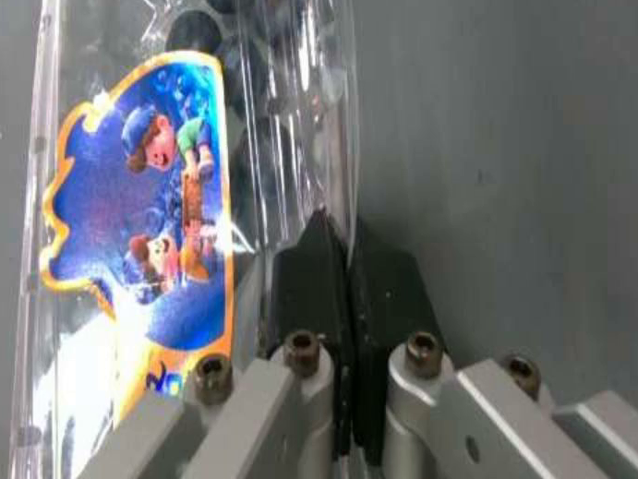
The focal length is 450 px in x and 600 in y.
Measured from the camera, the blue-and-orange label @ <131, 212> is 15 cm away.
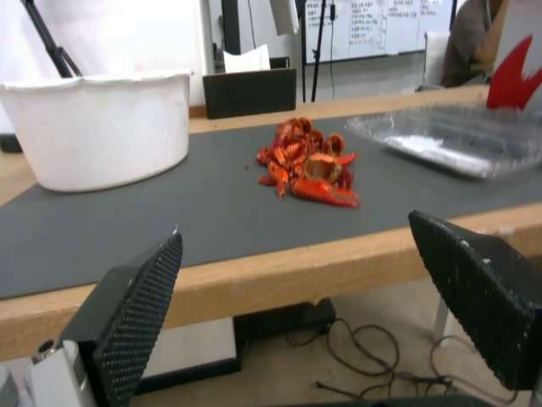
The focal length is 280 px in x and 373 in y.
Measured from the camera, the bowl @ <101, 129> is 29 cm away.
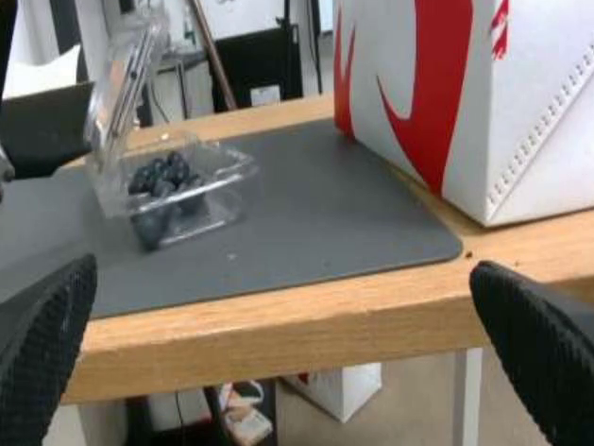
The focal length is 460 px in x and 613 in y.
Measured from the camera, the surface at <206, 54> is 255 cm away.
